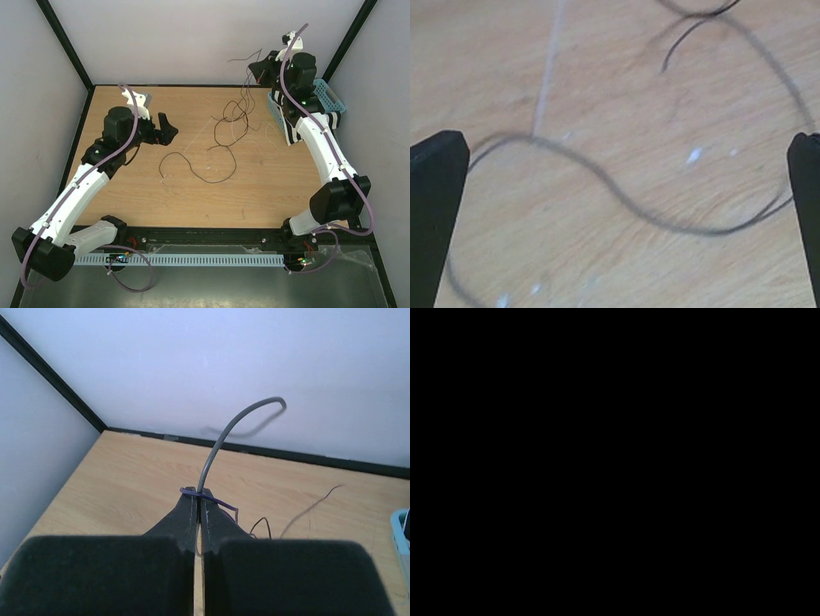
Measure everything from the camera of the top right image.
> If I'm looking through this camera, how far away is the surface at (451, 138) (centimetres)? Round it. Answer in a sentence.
Along the camera's viewing axis, the surface at (451, 138) is 14 centimeters out.
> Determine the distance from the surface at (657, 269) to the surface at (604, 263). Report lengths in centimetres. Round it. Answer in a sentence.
As the crow flies, the surface at (657, 269) to the surface at (604, 263) is 4 centimeters.
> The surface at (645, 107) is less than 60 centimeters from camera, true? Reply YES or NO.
YES
